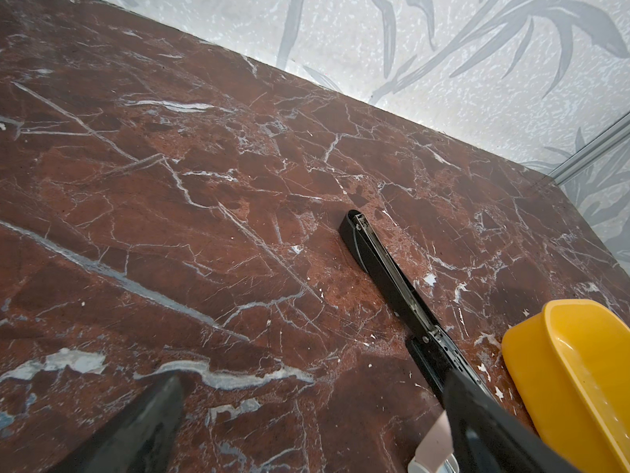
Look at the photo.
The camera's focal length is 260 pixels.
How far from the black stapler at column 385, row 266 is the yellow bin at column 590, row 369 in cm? roughly 30.8 cm
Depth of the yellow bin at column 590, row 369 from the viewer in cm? roughly 33.9 cm
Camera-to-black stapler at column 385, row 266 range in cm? roughly 27.6 cm
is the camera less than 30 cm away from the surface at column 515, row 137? no
